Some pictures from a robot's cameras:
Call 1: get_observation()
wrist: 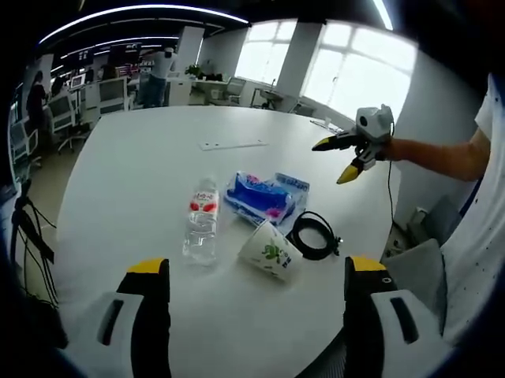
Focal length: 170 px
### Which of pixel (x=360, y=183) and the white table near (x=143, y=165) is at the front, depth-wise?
white table near (x=143, y=165)

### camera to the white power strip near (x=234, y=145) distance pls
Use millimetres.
577

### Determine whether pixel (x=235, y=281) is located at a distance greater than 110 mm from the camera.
Yes.

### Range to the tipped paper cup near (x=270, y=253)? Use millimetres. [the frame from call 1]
218

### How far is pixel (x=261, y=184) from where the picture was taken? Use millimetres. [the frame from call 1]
379

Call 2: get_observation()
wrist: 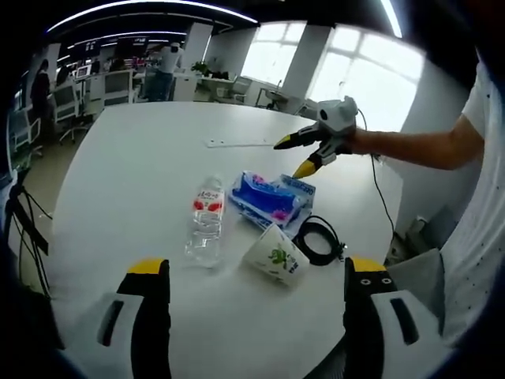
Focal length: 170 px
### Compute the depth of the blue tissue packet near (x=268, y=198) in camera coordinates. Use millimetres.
328

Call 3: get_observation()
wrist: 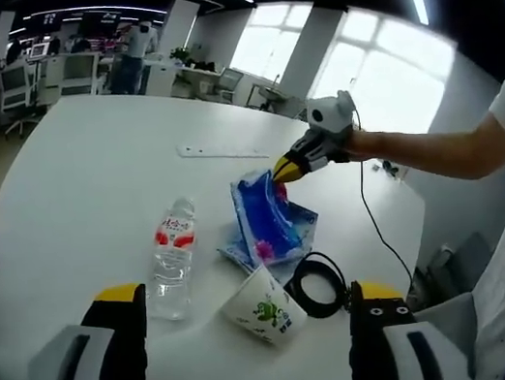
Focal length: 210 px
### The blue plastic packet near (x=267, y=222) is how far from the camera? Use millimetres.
299

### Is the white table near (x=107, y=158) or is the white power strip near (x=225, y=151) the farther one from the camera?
white power strip

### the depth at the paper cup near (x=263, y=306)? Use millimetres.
178

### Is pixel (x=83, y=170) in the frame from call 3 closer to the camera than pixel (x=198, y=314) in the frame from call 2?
No.

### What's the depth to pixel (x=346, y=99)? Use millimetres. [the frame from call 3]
289

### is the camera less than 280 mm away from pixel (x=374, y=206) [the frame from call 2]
No.

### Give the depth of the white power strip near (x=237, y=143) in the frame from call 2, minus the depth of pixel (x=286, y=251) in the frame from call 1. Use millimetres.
338

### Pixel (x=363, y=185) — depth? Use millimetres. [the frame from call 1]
627

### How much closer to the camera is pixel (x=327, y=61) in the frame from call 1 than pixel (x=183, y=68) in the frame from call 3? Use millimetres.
627

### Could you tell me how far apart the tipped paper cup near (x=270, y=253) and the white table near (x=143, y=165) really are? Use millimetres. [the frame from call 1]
381

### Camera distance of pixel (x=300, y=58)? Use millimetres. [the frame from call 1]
2313

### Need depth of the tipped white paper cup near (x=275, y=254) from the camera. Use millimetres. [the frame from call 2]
208

